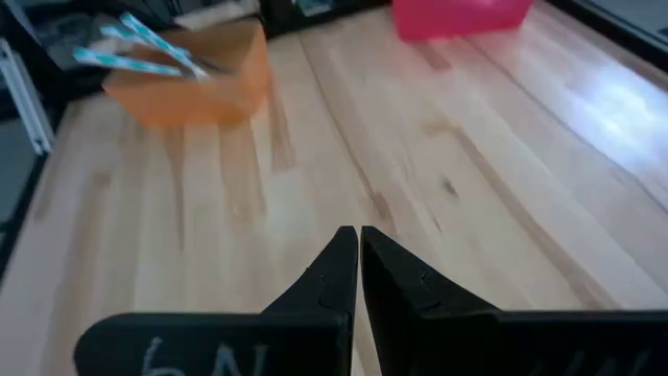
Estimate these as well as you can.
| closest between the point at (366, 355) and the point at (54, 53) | the point at (366, 355) |
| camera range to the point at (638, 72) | 36.7 centimeters |
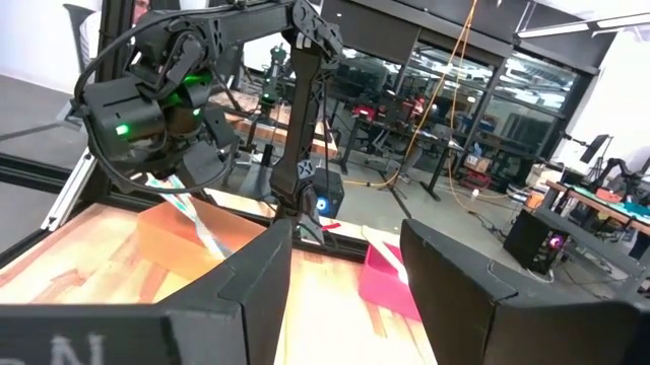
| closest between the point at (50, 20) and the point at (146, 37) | the point at (146, 37) |
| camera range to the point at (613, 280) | 345.4 centimeters |
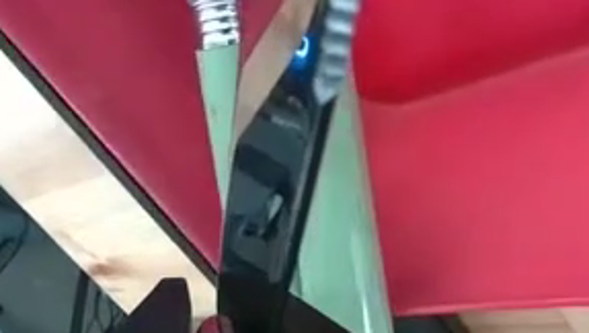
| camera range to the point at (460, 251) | 15.1 centimeters |
